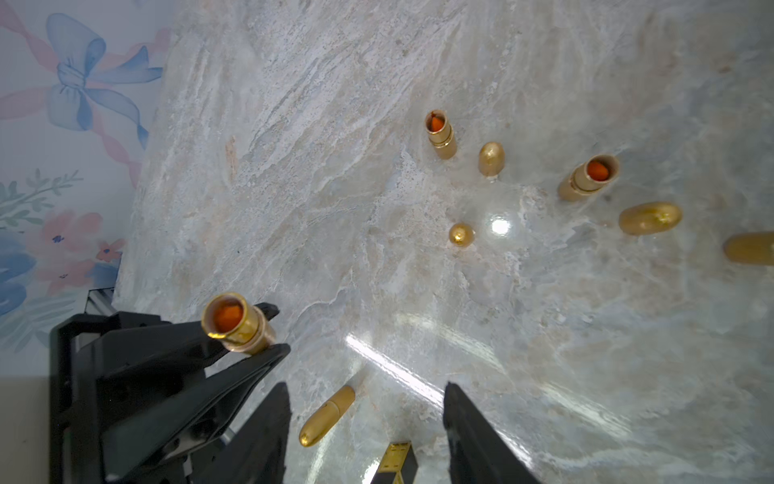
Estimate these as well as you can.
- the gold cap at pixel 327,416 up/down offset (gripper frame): down 14.4 cm
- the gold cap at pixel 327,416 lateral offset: left 3.9 cm
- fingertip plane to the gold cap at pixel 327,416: 8.5 cm
